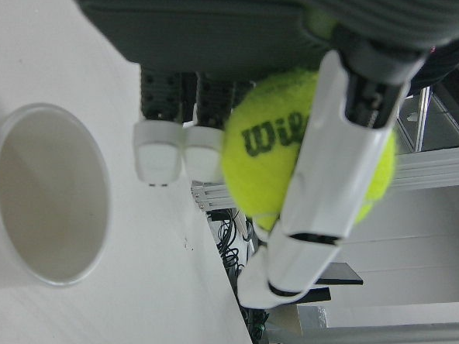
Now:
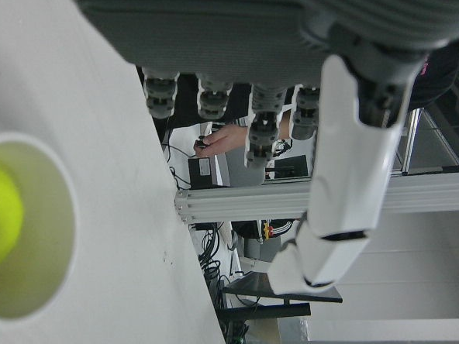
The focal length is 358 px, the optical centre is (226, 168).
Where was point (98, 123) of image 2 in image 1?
[115, 110]
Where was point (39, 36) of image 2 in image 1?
[56, 24]
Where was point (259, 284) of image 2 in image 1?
hidden
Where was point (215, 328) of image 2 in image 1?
[236, 315]
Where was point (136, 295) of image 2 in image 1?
[161, 279]
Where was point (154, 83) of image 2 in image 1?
on the gripper
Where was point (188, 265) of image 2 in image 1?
[207, 252]
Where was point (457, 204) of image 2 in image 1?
out of view
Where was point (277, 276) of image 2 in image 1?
moved
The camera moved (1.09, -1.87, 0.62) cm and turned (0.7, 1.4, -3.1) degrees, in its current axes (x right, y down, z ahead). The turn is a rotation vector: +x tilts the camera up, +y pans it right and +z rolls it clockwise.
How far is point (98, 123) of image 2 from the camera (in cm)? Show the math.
Match in image 1: (115, 110)
Lens distortion: small
With the camera's turn undone = (115, 110) rotated by (-0.7, -1.4, 3.1) degrees = (109, 108)
Parallax in y = 108 - 123 = -15 px
Pixels from centre = 108 - 168 = -60 px
Depth = (focal length × move down - pixels from centre × move ahead) / parallax = (358 × (-1.87) - (-60) × 0.62) / (-15) = (-669.46 - (-37.2)) / (-15) = -632.26 / (-15) = 42.2 cm
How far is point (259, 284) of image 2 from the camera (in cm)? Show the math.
Match in image 1: hidden, so can't triangulate
Depth ≈ 118.2 cm
